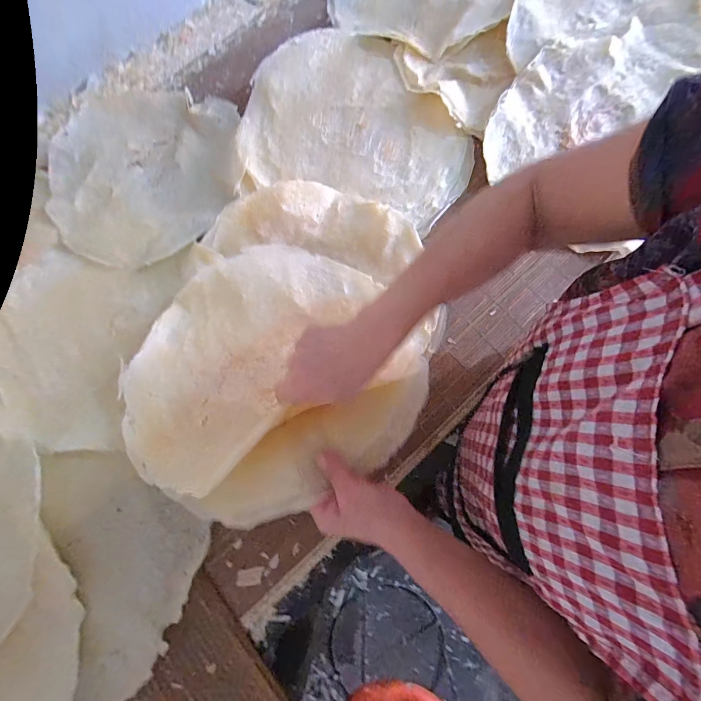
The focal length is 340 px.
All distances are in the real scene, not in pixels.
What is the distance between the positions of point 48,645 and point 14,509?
0.16 meters

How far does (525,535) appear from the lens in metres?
0.26

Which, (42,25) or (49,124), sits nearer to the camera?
(42,25)

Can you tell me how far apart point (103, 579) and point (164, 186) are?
566 mm

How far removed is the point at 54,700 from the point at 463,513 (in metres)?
0.48

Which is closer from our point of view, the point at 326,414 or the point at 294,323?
the point at 326,414

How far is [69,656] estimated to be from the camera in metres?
0.38

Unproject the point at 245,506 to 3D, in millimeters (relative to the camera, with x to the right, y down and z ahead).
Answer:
(-99, 148, 324)

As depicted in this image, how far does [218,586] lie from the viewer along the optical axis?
39.4cm

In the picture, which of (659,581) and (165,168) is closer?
(659,581)

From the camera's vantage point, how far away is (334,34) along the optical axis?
0.58 meters

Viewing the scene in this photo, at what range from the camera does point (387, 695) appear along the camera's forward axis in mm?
680

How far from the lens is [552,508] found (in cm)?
23.2

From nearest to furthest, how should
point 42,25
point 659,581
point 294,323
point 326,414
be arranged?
1. point 659,581
2. point 326,414
3. point 294,323
4. point 42,25

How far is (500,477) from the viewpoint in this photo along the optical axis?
0.966 ft

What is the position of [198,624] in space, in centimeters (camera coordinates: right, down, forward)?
(-16.8, 30.3, 37.8)

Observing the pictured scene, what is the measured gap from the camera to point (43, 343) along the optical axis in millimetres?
481

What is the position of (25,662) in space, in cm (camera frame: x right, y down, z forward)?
(-35.3, 34.0, 37.1)

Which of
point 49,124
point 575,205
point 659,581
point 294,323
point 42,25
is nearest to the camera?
point 659,581

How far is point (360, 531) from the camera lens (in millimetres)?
308

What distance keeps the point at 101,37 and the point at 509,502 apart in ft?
2.98

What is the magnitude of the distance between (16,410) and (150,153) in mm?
448

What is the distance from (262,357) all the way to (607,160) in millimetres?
406
